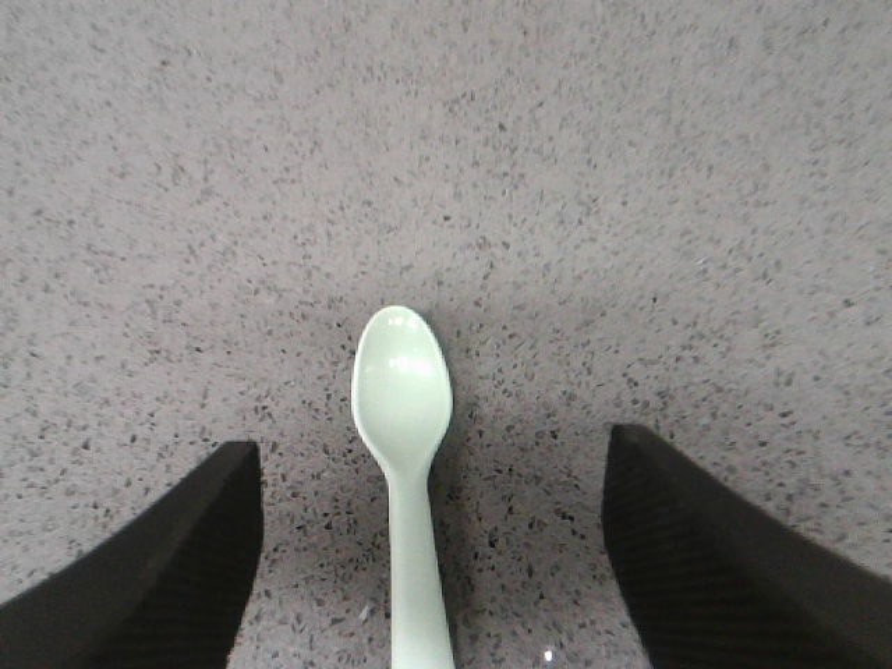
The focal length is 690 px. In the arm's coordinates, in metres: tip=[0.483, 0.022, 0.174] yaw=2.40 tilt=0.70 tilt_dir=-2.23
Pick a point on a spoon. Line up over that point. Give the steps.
Spoon: pixel (400, 393)
Going straight down, the gripper lands at: (442, 504)
Offset right in the image ~ -0.013 m
Offset up in the image ~ 0.034 m
Image right, in the arm's axes = (cos(yaw), sin(yaw)) = (cos(2.40), sin(2.40)) = (-0.737, 0.675)
Image up, in the arm's axes = (-sin(yaw), cos(yaw)) = (-0.675, -0.737)
Move = offset right * image right + offset up * image up = -0.013 * (-0.737, 0.675) + 0.034 * (-0.675, -0.737) = (-0.013, -0.034) m
Target = tip + move = (0.483, 0.022) + (-0.013, -0.034) = (0.470, -0.012) m
Distance to move = sqrt((-0.013)**2 + (-0.034)**2) = 0.036 m
Lined up before moving (within 0.02 m)? 0.036 >= 0.02, so no
